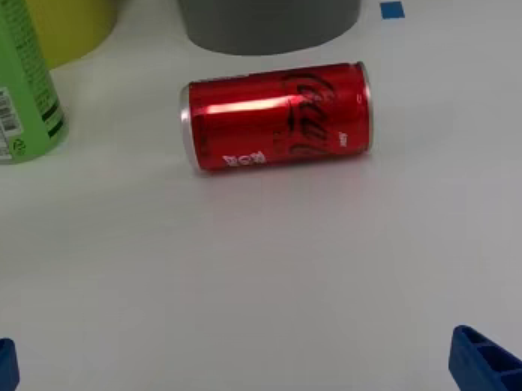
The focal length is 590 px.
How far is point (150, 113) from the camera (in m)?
0.425
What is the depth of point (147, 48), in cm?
51.7
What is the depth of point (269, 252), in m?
0.296
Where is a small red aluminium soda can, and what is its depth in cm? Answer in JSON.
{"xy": [320, 110], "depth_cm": 31.9}
